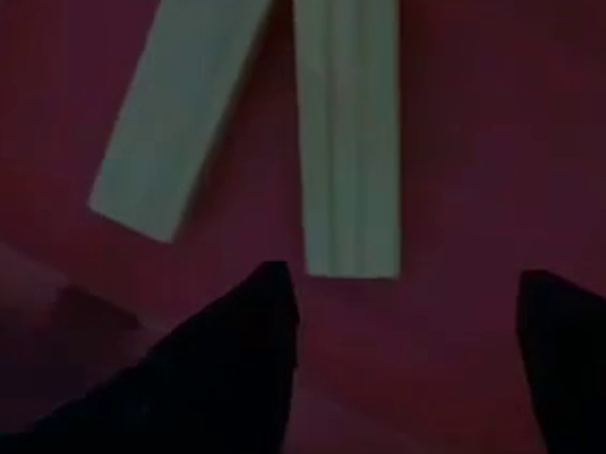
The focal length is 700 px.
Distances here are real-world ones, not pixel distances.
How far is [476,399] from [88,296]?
0.389ft

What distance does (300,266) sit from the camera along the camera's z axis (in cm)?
20.0

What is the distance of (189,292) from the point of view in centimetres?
20.9

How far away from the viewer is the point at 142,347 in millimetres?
214

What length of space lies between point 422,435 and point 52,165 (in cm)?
13.4

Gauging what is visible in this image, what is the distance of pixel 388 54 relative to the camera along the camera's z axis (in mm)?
160

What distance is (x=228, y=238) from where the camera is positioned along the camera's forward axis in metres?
0.201

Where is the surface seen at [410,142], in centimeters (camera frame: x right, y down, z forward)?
(2.9, -2.3, 18.3)

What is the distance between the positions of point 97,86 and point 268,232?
62 mm

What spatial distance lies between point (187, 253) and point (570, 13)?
0.123m

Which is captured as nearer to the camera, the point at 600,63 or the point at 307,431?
the point at 600,63

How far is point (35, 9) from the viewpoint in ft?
0.618

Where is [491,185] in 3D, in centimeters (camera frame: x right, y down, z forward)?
(5.0, -1.1, 18.3)

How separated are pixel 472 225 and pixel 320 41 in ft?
0.214

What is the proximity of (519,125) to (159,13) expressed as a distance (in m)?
0.095

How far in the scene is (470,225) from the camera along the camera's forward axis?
0.187m

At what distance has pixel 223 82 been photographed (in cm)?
17.1

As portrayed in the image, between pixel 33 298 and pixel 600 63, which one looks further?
pixel 33 298

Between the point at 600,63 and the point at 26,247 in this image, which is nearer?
the point at 600,63

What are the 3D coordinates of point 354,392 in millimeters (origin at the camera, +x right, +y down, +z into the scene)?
(16, 49, 210)

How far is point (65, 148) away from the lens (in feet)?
0.659
